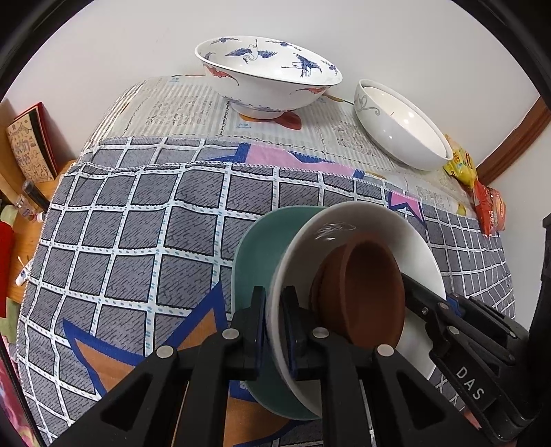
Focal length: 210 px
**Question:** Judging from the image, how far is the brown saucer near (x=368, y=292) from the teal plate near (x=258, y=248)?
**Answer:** 7.8 centimeters

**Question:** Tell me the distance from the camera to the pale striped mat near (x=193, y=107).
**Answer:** 22.2 centimeters

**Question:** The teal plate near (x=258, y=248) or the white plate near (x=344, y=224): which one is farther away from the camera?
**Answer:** The teal plate

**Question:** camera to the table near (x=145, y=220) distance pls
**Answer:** 14.1 centimeters

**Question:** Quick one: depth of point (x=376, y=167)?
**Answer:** 25.2 centimeters

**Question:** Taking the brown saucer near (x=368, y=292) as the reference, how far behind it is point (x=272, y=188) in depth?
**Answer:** 5.5 centimeters

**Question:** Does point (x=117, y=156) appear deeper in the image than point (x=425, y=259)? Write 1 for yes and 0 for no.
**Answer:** 1

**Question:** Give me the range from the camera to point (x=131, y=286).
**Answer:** 11.5 centimeters

